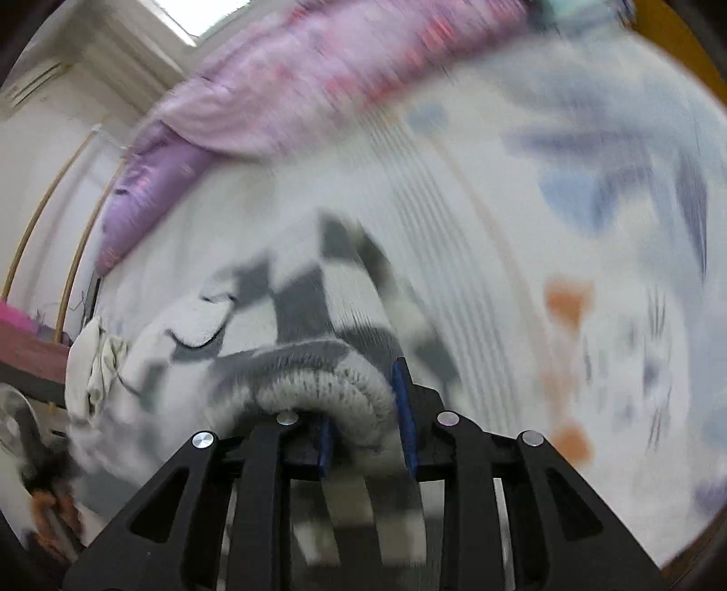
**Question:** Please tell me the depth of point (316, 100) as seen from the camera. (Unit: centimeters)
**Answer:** 40.3 cm from the camera.

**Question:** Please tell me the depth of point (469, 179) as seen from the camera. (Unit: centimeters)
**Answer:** 28.3 cm from the camera.

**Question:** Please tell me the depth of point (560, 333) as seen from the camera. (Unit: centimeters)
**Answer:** 19.0 cm from the camera.

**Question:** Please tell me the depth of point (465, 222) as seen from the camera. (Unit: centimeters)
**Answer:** 26.6 cm from the camera.

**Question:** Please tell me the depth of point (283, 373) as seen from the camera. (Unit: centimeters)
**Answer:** 7.9 cm from the camera.

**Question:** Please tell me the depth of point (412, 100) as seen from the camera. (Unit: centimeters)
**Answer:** 36.7 cm from the camera.

